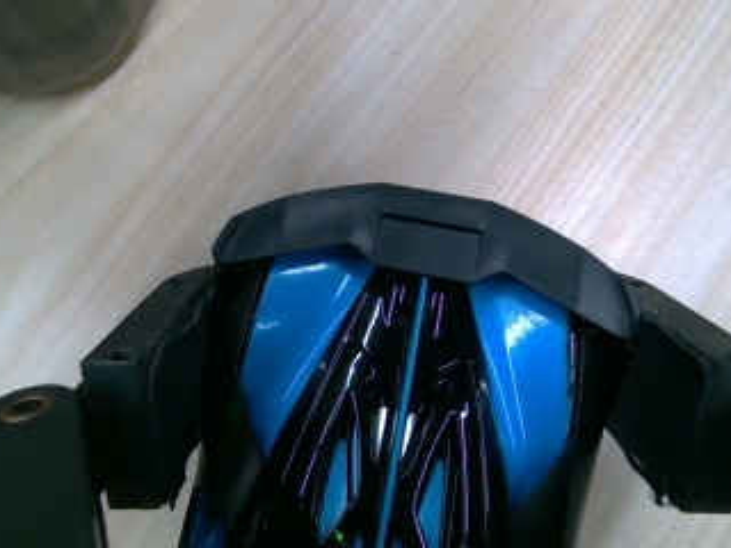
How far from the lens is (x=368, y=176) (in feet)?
0.390

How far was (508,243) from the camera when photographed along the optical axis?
0.072 m

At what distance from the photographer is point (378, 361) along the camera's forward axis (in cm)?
7.2

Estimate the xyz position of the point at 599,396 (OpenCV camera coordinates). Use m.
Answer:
(0.035, 0.018, 0.073)

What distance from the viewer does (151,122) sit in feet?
0.402

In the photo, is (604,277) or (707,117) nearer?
(604,277)

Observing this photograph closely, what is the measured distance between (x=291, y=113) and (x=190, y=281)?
0.059 m

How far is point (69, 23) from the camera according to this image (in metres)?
0.121

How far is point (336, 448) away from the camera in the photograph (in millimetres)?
69

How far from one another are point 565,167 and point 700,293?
4.1 cm

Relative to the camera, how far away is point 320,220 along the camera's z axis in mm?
73

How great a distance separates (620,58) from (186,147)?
0.111 m

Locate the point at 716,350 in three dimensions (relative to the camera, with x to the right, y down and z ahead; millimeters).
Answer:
(46, 10, 65)

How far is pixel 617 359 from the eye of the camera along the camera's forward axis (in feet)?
0.248

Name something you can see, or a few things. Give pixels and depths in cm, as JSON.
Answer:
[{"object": "glossy blue-and-black toy", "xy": [410, 377], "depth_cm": 7.1}]

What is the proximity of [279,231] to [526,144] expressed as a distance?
75 mm

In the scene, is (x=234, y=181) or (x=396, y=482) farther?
(x=234, y=181)
